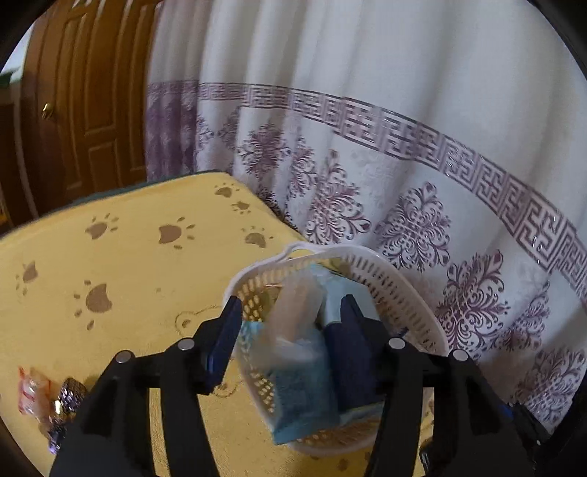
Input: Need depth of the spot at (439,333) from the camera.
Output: 15.6cm
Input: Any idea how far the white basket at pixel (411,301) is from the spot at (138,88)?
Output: 129.3cm
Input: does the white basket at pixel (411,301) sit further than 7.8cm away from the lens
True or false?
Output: true
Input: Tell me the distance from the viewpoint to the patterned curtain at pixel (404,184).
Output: 25.5cm
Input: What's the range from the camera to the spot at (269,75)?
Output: 33.6cm
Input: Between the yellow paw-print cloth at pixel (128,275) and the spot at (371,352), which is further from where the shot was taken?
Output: the yellow paw-print cloth at pixel (128,275)
